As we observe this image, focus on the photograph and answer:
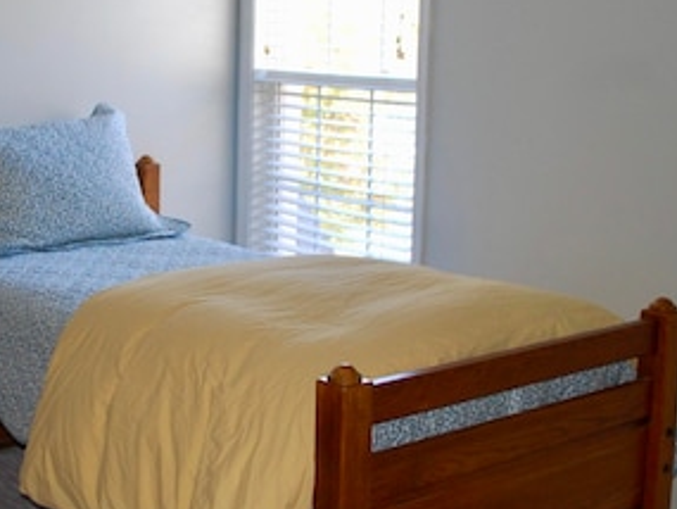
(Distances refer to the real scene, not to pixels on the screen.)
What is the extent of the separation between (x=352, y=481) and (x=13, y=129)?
1.98 metres

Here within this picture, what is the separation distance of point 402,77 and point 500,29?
43cm

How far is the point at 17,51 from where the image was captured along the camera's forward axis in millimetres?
4004

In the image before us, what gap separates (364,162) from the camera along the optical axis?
4.25 meters

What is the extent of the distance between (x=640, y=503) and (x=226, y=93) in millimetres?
2304

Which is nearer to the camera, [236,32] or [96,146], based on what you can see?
[96,146]

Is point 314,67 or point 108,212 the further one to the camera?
point 314,67

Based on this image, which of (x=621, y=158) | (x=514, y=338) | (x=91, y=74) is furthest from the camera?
(x=91, y=74)

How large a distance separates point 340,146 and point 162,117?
64cm

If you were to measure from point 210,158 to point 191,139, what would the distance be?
0.11 metres

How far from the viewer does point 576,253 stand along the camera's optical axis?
143 inches

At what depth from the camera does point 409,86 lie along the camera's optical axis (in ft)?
13.3

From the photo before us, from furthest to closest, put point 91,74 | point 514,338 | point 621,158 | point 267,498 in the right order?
point 91,74
point 621,158
point 514,338
point 267,498

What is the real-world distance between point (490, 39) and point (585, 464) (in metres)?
1.50

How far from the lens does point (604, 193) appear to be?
3.55m

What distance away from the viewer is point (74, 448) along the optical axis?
108 inches

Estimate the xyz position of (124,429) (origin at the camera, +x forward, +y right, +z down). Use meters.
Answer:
(2.65, -0.45, 0.37)

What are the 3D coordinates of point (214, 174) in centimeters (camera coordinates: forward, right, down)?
(464, -45, -29)

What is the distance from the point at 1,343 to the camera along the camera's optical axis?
3.17m

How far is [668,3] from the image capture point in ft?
10.9

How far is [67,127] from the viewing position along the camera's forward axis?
3.86 meters

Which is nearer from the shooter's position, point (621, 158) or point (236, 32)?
point (621, 158)

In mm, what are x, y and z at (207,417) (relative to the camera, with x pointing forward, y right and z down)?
(2484, -256, 319)
